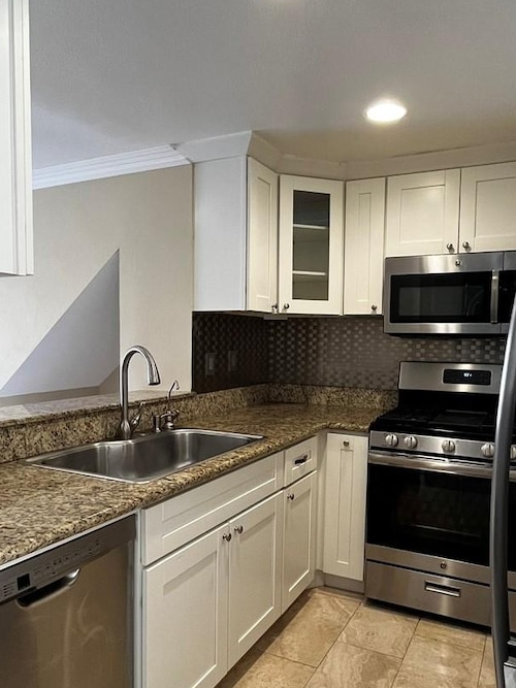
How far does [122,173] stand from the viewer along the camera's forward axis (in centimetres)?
297

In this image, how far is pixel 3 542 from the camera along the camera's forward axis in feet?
3.58

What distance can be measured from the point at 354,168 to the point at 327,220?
12.0 inches

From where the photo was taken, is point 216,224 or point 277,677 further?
point 216,224

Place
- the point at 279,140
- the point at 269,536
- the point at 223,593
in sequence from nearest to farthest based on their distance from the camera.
the point at 223,593 → the point at 269,536 → the point at 279,140

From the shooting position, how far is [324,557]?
105 inches

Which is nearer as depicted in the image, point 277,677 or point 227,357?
point 277,677

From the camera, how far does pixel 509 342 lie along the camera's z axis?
83cm

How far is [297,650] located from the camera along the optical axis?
2146 mm

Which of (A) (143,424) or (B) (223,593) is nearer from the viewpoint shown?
(B) (223,593)

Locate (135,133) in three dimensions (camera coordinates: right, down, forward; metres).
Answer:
(-0.58, -1.00, 2.57)

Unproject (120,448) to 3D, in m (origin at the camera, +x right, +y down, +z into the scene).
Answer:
(-0.57, 0.44, 2.16)

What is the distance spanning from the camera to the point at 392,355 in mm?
3086

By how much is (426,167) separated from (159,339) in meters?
1.68

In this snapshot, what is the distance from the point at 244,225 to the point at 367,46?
107 centimetres

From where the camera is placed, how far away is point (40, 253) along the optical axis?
3.31 metres

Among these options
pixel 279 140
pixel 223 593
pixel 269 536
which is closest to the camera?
pixel 223 593

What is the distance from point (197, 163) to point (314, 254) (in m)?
0.79

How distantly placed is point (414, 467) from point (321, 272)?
47.1 inches

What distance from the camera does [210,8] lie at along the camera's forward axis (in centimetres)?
158

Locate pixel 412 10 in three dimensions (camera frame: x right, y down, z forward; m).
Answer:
(0.45, -0.96, 1.56)

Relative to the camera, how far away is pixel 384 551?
2.48 metres

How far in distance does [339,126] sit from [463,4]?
0.90m
